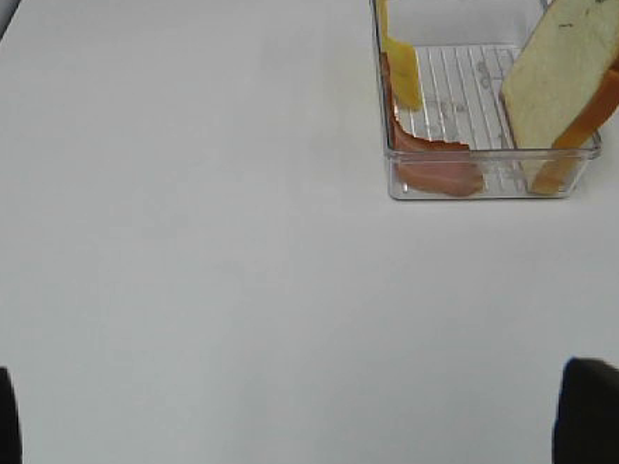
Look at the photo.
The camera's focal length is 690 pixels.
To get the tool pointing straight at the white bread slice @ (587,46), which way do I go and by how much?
Right: 0.186 metres / up: 0.026 metres
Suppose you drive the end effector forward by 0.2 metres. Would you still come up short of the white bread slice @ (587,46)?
Yes
